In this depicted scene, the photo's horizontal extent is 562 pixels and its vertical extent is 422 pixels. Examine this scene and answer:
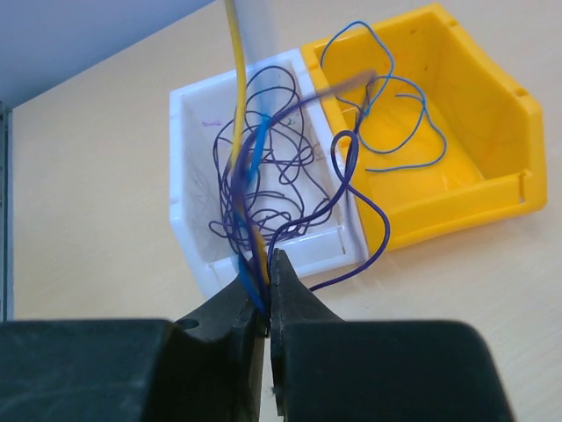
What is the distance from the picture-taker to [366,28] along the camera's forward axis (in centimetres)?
28.5

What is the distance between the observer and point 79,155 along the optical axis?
0.424 m

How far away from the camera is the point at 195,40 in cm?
50.4

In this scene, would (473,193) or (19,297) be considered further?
(19,297)

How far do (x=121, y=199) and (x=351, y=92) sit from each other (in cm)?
25.8

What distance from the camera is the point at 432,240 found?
0.259 meters

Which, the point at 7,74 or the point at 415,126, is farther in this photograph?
the point at 7,74

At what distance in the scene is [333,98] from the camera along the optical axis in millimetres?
252

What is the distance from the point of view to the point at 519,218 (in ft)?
0.824

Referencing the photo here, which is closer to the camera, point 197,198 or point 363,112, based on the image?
point 197,198

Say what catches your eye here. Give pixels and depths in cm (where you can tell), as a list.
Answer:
- white bin (185, 157): 26.4 cm
- cables (262, 177)

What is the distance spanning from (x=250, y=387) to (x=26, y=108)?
24.47 inches

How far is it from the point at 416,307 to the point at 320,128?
0.456 feet

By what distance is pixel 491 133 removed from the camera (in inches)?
9.68

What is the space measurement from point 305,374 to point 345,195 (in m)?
0.198

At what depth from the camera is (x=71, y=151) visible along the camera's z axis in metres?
0.432

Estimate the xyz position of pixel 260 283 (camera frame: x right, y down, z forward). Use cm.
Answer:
(-0.7, 2.1, 10.4)

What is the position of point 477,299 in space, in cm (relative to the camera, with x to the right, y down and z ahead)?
(13.0, 5.8, 23.0)
